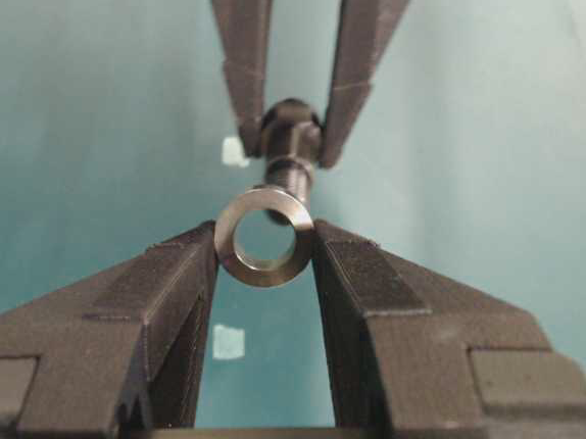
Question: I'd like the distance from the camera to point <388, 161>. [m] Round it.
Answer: Close to 0.32 meters.

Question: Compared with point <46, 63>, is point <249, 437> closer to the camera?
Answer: Yes.

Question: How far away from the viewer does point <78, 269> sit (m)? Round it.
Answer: Approximately 0.27 meters.

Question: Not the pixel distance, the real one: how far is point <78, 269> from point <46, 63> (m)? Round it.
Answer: Approximately 0.12 meters.

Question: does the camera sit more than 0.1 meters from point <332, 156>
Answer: Yes.

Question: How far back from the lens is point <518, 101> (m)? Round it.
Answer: Roughly 0.35 meters.

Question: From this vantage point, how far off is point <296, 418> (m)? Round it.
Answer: Maybe 0.25 meters.

